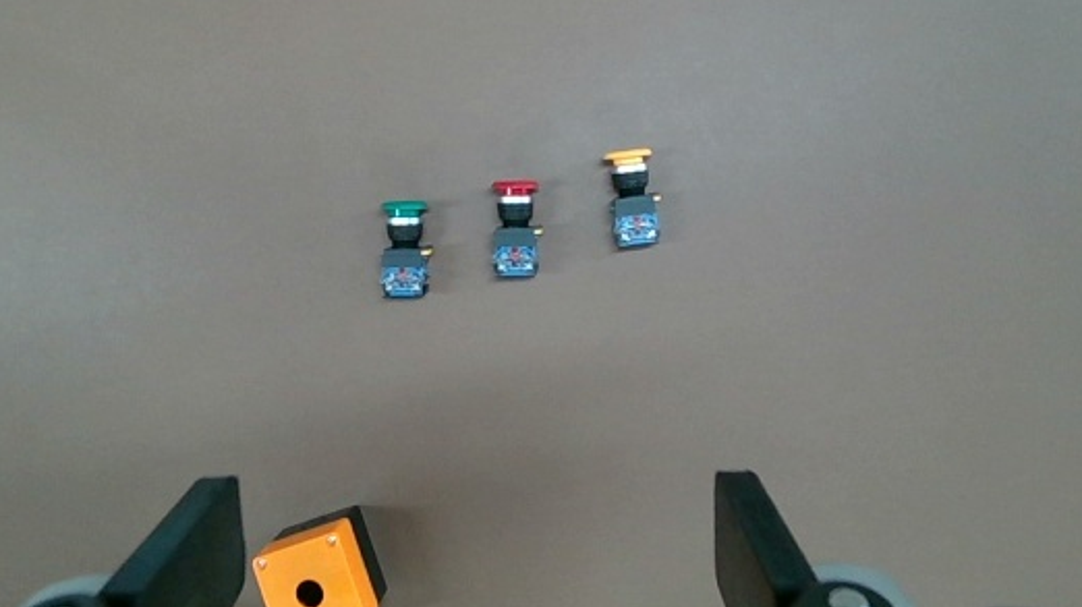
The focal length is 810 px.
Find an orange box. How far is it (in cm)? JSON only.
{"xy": [318, 579], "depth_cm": 61.1}
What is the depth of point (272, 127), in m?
0.691
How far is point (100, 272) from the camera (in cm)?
69.6
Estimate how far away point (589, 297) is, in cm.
67.0
